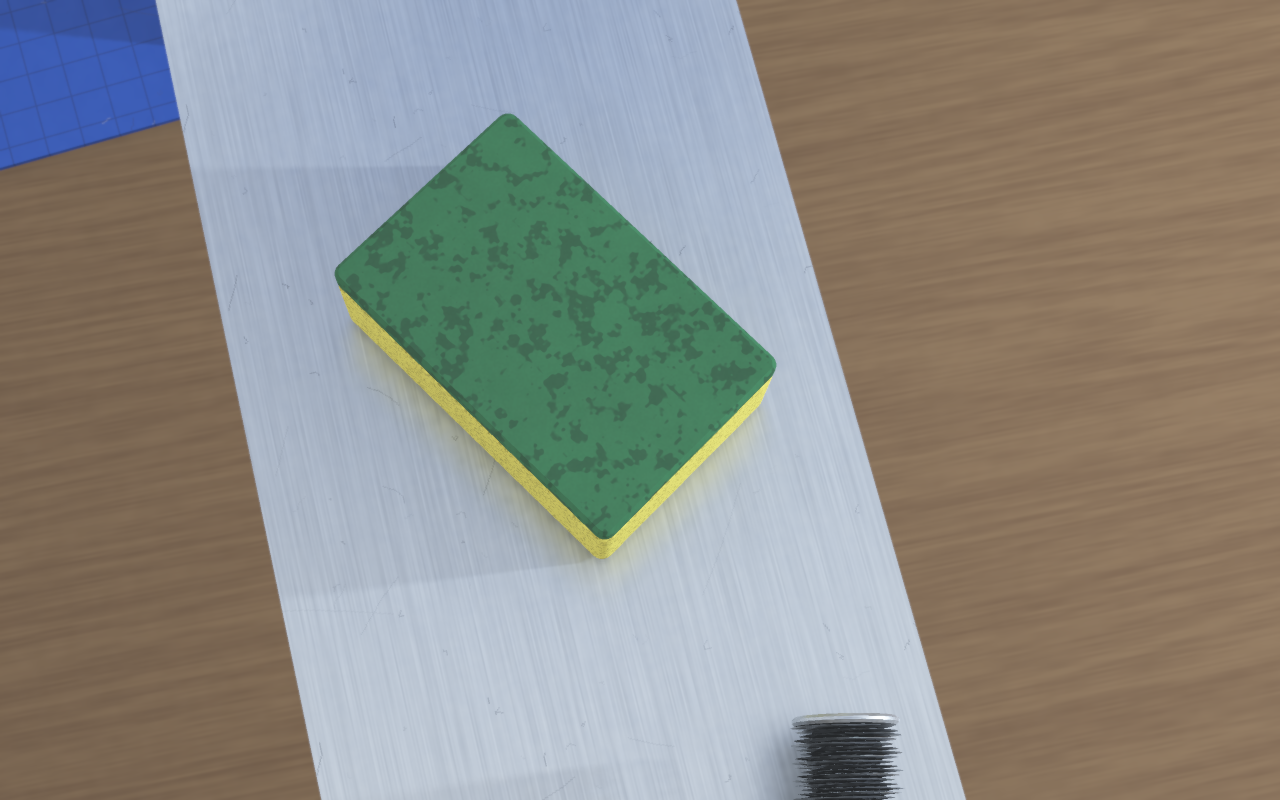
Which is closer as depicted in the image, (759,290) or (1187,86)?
(759,290)

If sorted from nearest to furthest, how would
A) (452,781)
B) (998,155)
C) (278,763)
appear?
(452,781), (278,763), (998,155)

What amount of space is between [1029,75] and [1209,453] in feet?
0.571

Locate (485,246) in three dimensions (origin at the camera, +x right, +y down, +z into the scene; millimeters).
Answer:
(-37, -37, 446)

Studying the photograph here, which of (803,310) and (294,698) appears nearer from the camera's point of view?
(803,310)

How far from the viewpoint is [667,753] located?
45.4 centimetres

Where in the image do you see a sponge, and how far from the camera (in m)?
[554,334], 0.442 m

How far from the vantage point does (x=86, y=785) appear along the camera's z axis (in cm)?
68.6

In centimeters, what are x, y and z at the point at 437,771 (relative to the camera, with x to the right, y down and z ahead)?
(-5.0, 9.1, 45.0)

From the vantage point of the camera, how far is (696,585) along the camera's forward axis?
46.4 cm

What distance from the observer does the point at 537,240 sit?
44.7 cm

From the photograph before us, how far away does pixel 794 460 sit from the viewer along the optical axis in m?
0.473

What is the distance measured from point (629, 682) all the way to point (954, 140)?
0.379 m

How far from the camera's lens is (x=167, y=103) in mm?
751

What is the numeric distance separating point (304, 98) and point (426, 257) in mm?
76

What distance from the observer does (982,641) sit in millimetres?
714

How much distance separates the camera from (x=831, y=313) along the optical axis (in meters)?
0.743

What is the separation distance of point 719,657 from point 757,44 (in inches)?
14.89
